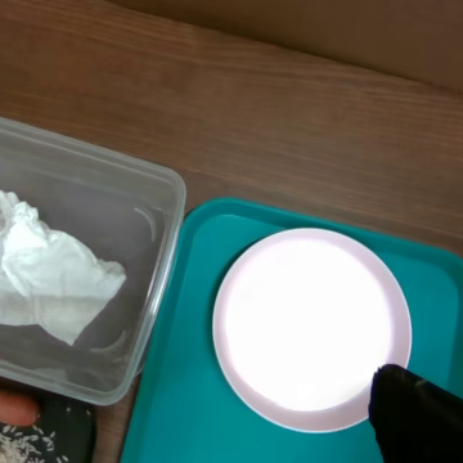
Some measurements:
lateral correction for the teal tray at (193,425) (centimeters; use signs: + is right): +1.9
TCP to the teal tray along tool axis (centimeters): 20.2
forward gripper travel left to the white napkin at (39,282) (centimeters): 24.7
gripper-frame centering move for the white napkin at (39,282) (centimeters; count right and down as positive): -12.1, +13.4
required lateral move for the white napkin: left
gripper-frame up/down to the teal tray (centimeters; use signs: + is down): +26.4
